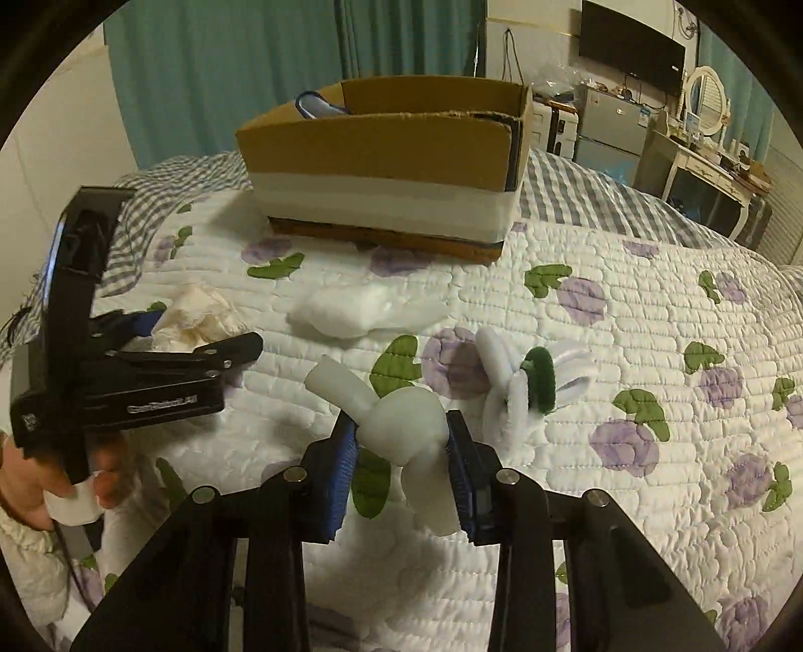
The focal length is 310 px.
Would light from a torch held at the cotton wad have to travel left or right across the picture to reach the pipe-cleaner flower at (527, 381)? Right.
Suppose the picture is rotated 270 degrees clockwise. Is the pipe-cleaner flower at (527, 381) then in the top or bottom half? Top.
